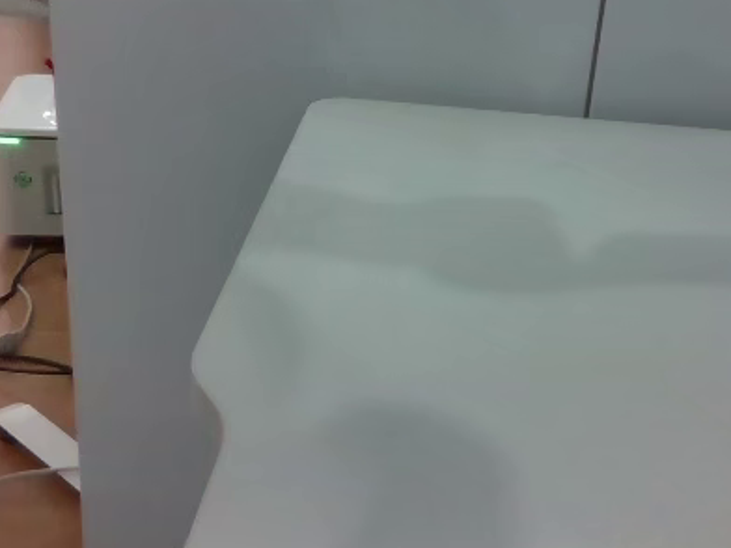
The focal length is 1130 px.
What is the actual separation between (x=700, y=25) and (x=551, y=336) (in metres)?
0.355

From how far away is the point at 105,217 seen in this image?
862 millimetres

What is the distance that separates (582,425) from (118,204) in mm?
514

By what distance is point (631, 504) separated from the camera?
0.390 meters

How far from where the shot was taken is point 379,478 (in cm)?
39.0

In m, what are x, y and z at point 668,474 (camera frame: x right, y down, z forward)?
(0.109, 0.072, 0.406)

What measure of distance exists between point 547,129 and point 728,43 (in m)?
0.138

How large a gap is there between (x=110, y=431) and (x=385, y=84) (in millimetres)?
393

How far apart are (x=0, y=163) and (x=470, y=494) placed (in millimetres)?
1868

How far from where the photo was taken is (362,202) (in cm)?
61.0

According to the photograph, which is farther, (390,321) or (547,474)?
(390,321)

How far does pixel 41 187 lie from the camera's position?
2119mm

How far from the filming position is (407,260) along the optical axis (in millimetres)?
550

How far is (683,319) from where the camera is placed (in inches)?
20.45

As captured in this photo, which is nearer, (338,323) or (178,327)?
(338,323)

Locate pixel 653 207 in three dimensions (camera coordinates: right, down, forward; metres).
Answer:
(0.166, -0.038, 0.643)

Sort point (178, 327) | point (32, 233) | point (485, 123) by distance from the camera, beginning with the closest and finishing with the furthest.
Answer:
point (485, 123) < point (178, 327) < point (32, 233)

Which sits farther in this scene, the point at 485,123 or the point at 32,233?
the point at 32,233

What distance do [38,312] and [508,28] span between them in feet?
4.436

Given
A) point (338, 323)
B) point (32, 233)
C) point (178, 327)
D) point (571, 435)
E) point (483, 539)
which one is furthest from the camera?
point (32, 233)

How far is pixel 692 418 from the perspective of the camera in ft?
1.450

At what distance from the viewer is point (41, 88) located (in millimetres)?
2303

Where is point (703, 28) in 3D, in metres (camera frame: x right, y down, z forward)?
(0.229, -0.166, 0.752)
